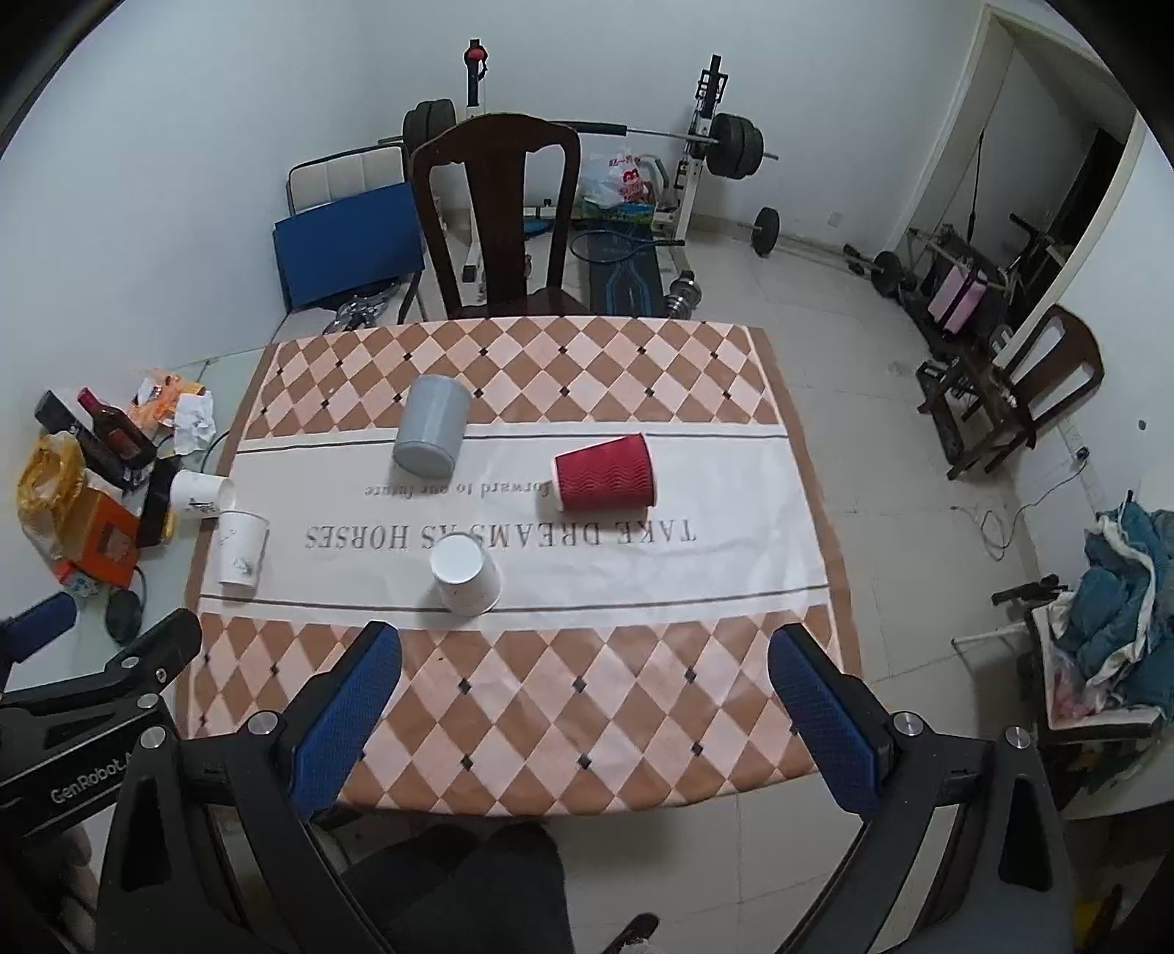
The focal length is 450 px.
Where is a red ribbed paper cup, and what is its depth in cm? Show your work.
Pixel: (606, 474)
Opposite edges: (553, 483), (652, 468)
Size in the image = √((652 - 553)² + (483 - 468)²) = 100 px
Physical size ≈ 10.7 cm
Distance from the camera = focal length × physical size / size in the image = 450 × 10.7 / 100 = 48.1 cm
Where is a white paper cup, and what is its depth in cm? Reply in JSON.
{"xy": [464, 573], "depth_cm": 40.3}
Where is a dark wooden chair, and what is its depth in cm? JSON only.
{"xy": [500, 213], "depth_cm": 96.0}
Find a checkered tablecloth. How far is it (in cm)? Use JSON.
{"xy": [573, 698], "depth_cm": 43.6}
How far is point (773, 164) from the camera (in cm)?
178.0
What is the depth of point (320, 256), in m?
1.028
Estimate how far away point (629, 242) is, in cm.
172.7
